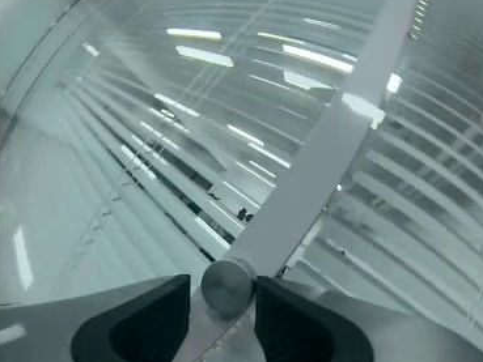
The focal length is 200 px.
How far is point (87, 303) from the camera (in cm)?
4.7
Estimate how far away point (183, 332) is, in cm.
7.0
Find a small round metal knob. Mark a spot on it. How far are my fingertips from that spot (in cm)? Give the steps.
Where the fingertips would meet: pixel (214, 280), depth: about 10.7 cm
Small round metal knob: pixel (228, 288), depth: about 8.3 cm
Ahead = object depth - fingertip depth = 8.3 - 10.7 = -2.4 cm
Right of the fingertips: about 0.8 cm
Down from the fingertips: about -0.8 cm
Straight-line distance = sqrt(ahead^2 + right^2 + down^2) = sqrt((-2.4)^2 + 0.8^2 + (-0.8)^2) = 2.7 cm
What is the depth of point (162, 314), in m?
0.057
